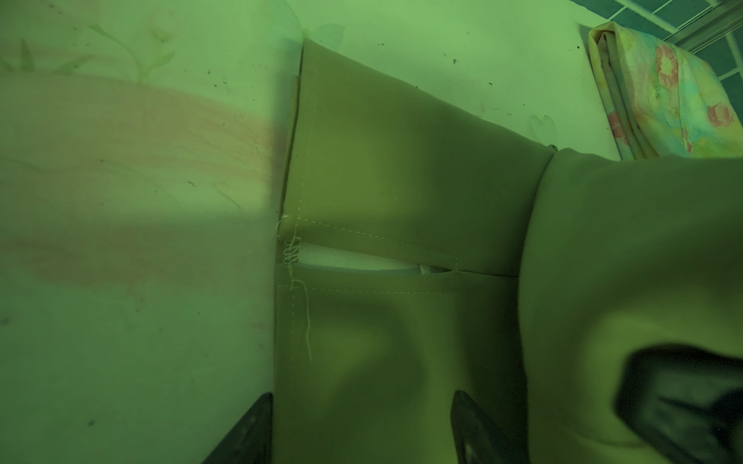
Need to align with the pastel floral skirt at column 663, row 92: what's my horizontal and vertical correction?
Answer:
Right 12.6 in and up 4.2 in
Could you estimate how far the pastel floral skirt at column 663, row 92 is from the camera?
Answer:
10.8 in
